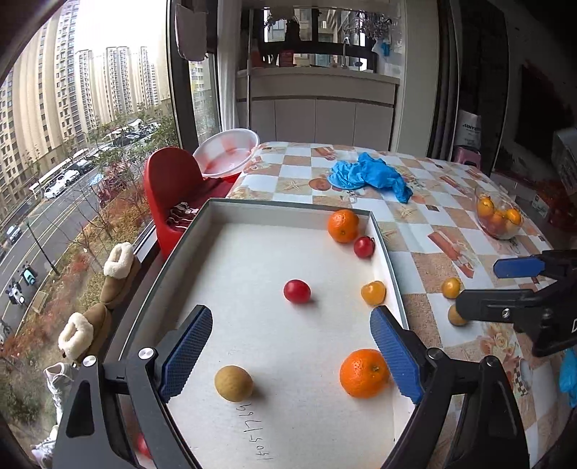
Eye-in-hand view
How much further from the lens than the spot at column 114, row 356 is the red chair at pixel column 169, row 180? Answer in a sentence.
That's about 22.4 cm.

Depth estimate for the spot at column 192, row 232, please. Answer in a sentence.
That's 22.9 cm.

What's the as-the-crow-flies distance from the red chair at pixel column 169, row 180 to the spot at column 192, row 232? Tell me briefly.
Just about 66.2 cm.

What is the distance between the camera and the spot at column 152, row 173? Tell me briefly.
Roughly 65.8 cm from the viewpoint.

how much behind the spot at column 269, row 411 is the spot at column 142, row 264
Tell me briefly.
61.9 cm behind.

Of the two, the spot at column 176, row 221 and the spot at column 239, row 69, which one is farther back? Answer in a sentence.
The spot at column 239, row 69 is further away.

